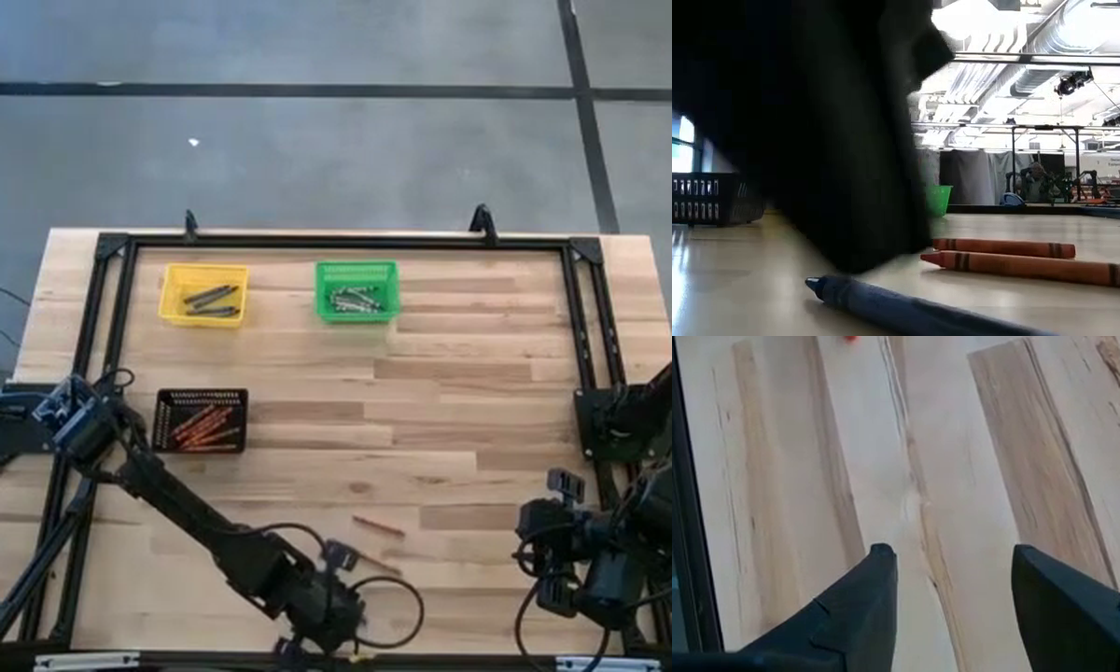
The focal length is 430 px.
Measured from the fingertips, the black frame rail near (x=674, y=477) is 23.2 cm away.
